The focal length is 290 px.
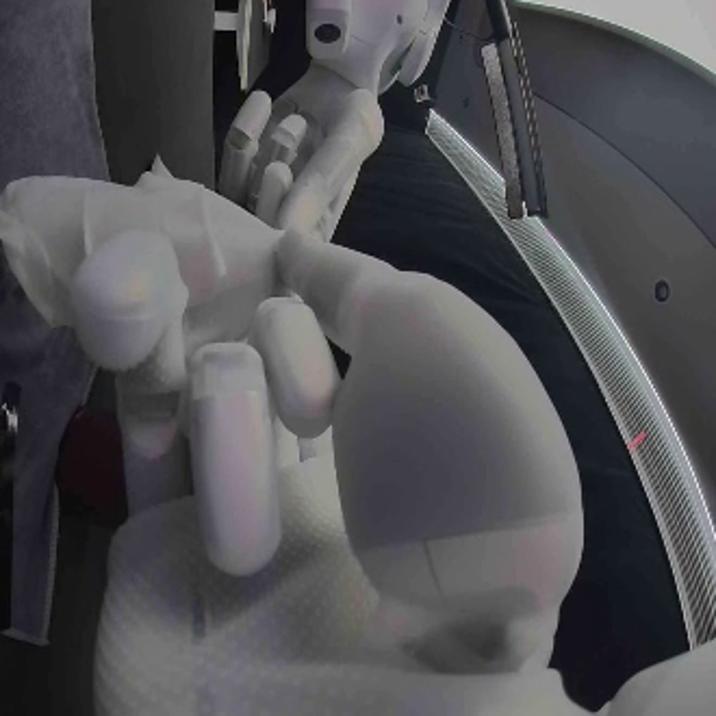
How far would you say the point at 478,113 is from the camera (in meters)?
1.920

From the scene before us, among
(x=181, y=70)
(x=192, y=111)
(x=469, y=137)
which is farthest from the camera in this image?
(x=469, y=137)

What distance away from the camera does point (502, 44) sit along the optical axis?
47.5 centimetres

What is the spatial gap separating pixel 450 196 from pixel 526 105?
1.513 meters

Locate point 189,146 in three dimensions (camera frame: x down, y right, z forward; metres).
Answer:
(-0.300, -0.304, 0.415)

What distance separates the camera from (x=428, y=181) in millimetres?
1952

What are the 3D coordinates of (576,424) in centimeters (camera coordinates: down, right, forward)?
(28.6, 107.6, 121.4)

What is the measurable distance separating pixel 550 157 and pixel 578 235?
44.0cm

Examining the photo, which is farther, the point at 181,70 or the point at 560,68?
the point at 560,68

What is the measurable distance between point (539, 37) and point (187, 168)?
2.132 metres

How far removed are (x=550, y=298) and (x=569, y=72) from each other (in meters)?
1.123

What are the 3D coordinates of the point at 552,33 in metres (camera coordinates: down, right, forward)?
(-1.529, 1.213, 1.090)

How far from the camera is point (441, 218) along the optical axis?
1736mm

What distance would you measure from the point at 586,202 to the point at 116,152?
1911 mm

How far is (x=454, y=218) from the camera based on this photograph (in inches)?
70.26

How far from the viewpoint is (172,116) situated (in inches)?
12.54

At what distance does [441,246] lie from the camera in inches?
62.04

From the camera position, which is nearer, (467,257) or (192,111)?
(192,111)

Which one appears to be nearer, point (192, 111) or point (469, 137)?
point (192, 111)

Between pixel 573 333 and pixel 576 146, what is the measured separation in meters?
0.875

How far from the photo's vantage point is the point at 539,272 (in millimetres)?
1667

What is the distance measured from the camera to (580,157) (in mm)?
1204

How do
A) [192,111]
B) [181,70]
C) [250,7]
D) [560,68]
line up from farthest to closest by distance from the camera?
[560,68]
[250,7]
[192,111]
[181,70]
